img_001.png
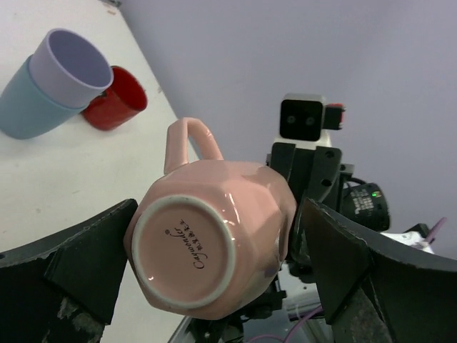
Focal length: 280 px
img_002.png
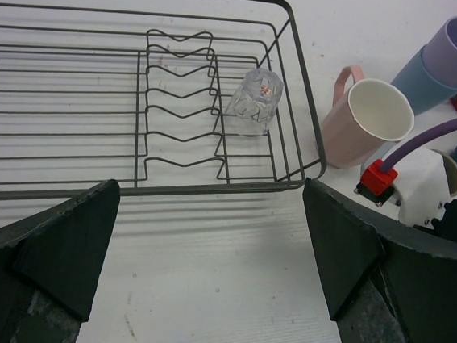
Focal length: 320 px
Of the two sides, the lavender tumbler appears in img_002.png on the right.
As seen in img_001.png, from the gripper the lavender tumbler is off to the left.
